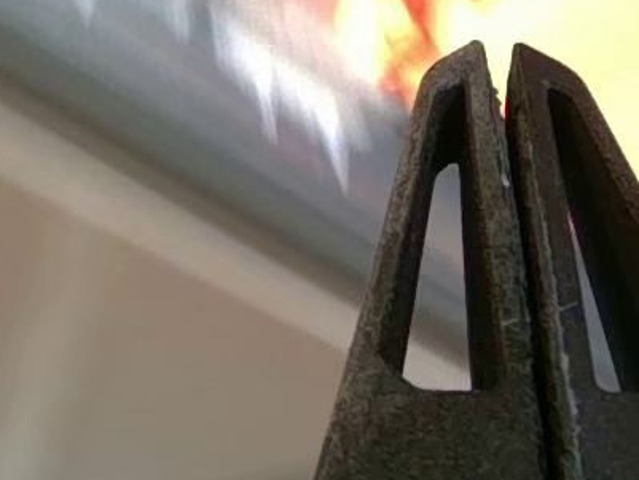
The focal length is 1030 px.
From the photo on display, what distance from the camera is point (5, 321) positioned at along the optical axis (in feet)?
1.355

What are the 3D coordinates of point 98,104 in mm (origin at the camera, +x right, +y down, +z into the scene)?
(-69, -43, 329)

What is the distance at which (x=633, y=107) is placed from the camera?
52.4 cm

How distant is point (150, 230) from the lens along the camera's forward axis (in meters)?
0.357

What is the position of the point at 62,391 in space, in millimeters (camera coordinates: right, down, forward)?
(-109, 63, 466)

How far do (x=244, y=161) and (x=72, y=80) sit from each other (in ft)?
0.215

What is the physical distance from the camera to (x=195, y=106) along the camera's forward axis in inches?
13.64

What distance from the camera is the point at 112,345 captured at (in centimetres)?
41.9

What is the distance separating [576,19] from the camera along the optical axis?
58.5 cm

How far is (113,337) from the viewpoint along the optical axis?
41.3 cm

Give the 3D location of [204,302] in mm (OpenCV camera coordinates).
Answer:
(-41, 21, 386)

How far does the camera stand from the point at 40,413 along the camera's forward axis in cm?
49.3

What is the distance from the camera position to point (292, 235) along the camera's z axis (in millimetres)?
372
